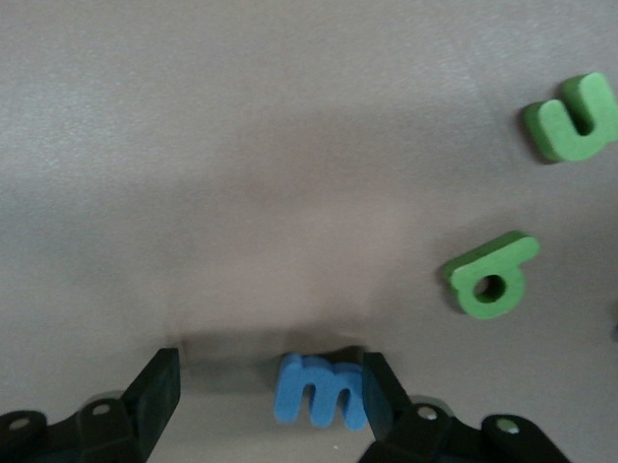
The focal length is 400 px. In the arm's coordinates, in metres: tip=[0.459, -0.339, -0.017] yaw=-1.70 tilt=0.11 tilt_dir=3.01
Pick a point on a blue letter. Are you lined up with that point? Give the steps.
Blue letter: at (319, 390)
Where the gripper would land: (271, 378)
Error right in the image ≈ 0.019 m
Error up in the image ≈ 0.007 m, ignoring height (the point only appears below the landing spot because of the viewpoint)
Image right, in the arm's axes = (cos(yaw), sin(yaw)) = (cos(-1.70), sin(-1.70)) = (-0.129, -0.992)
Image up, in the arm's axes = (-sin(yaw), cos(yaw)) = (0.992, -0.129)
Move = error right × image right + error up × image up = 0.019 × (-0.129, -0.992) + 0.007 × (0.992, -0.129) = (0.004, -0.020) m
Target = tip + move = (0.459, -0.339) + (0.004, -0.020) = (0.463, -0.359) m
Distance to move = √(0.004² + (-0.020)²) = 0.02040 m
Lined up (within 0.02 m)? 0.02040 ≥ 0.02, so no
